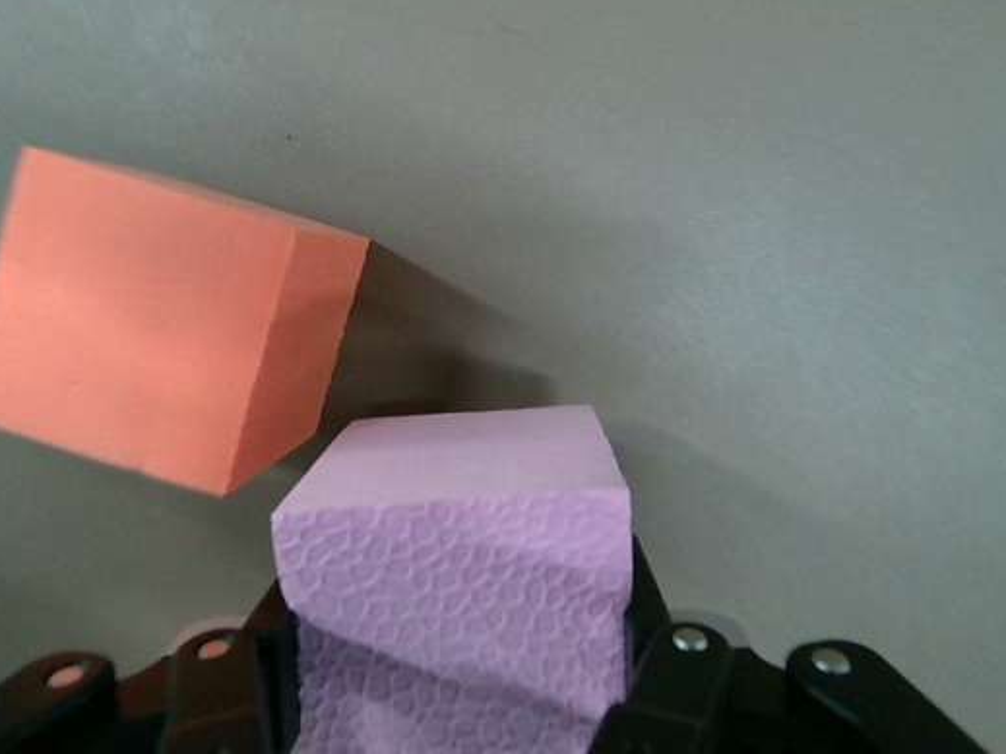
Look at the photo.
Which way does the purple block at <454, 545> slide in the picture if it's pulled away from the orange block at <161, 326>, right or left? Answer in JSON.

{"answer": "right"}

Wedging a spacer between the orange block at <161, 326> and the purple block at <454, 545>, should it be placed just right or left of the orange block at <161, 326> in the image? Answer in JSON.

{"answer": "right"}

